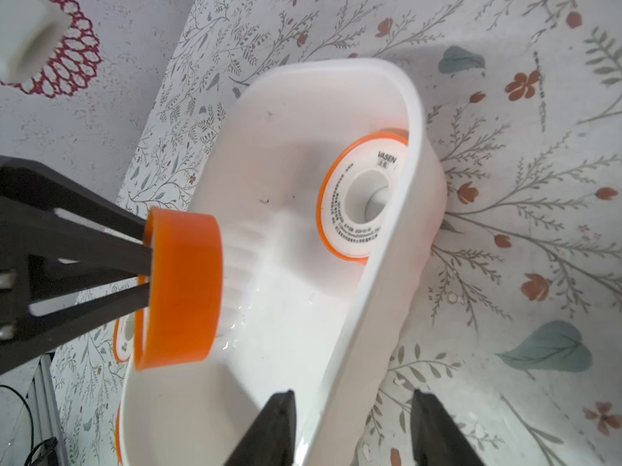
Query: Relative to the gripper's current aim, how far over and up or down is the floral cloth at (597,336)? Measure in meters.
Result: 0.098 m to the right, 0.000 m up
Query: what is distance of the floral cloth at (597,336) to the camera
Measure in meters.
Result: About 0.122 m
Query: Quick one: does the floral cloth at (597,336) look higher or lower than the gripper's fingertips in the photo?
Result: Higher
